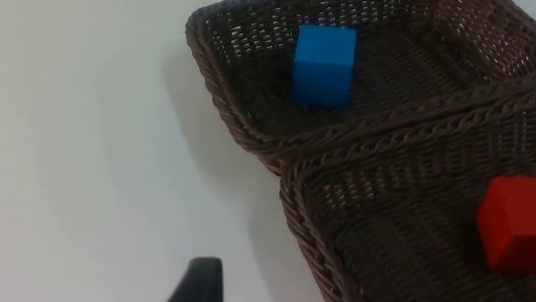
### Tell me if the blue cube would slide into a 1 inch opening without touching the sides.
no

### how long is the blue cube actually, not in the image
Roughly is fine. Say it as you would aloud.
three inches

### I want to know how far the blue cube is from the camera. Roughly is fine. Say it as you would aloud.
twenty inches

